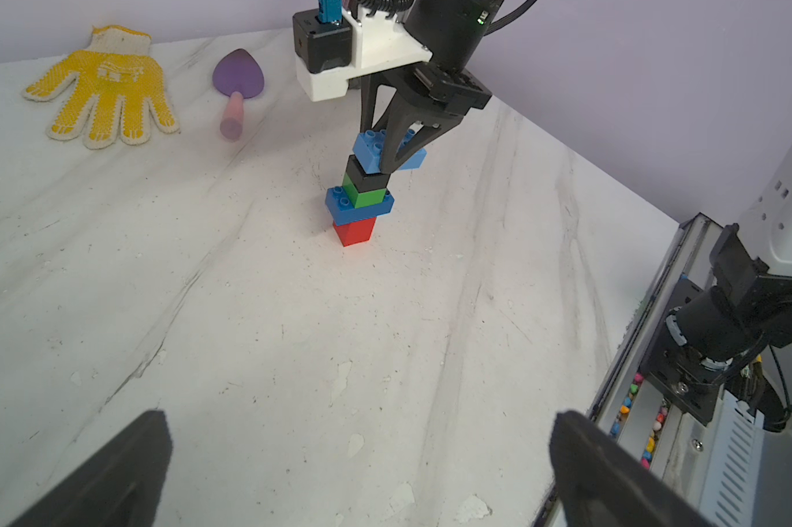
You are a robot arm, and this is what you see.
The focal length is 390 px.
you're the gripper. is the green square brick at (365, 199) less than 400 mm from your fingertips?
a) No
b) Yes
b) Yes
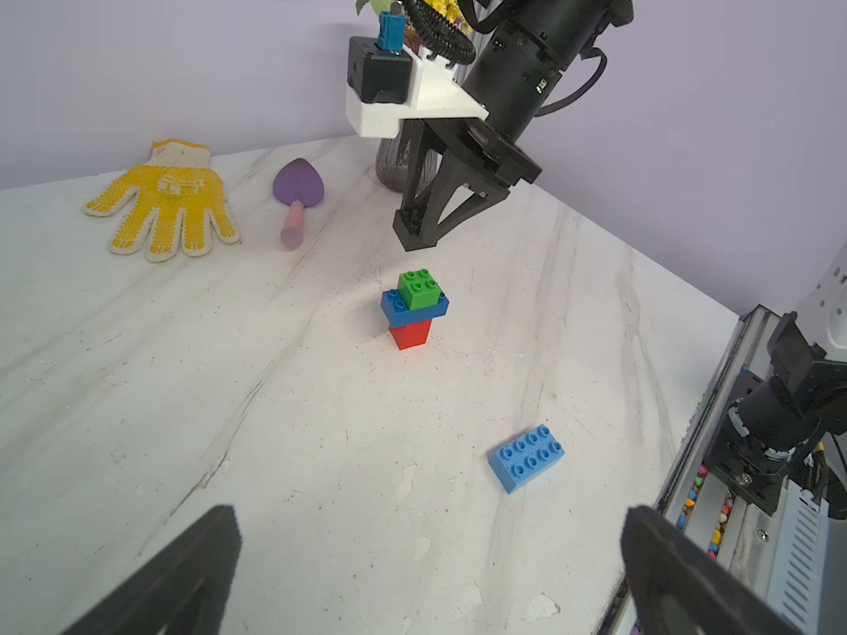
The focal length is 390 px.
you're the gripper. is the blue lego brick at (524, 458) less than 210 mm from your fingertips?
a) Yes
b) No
b) No
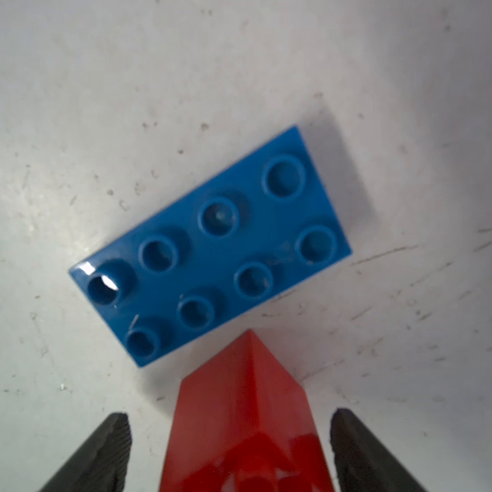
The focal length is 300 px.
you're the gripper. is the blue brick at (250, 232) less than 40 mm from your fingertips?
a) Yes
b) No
b) No
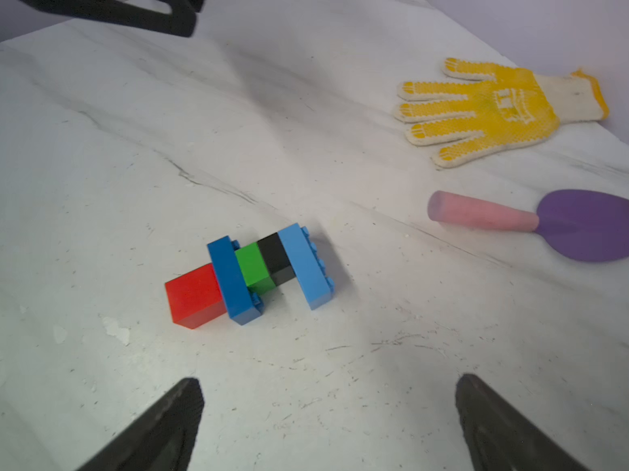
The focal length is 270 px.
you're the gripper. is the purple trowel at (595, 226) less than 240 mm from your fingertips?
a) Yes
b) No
b) No
